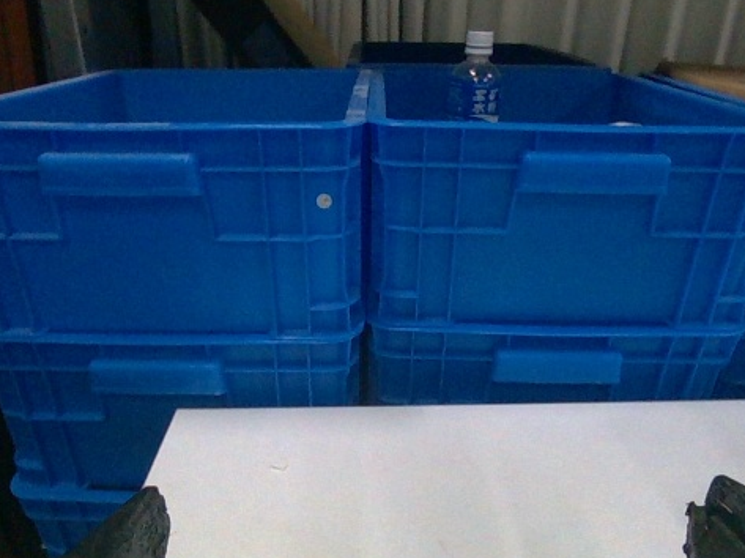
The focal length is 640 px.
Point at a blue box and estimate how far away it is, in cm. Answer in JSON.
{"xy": [419, 364], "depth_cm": 53.3}
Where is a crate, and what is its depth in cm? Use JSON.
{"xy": [139, 202], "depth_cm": 43.1}
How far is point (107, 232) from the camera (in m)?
0.443
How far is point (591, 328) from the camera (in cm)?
51.4
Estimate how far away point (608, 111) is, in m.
0.817
